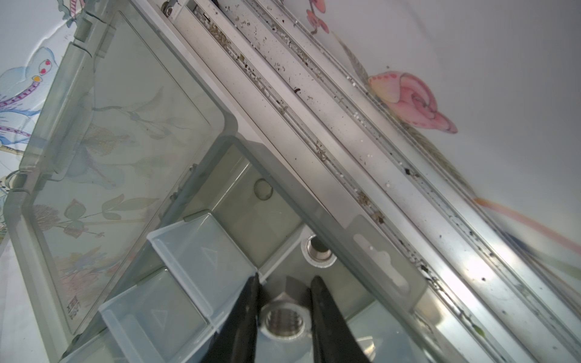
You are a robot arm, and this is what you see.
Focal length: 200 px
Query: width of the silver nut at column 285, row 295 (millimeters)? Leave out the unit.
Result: 19
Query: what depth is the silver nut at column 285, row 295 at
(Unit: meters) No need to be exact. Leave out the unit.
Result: 0.08
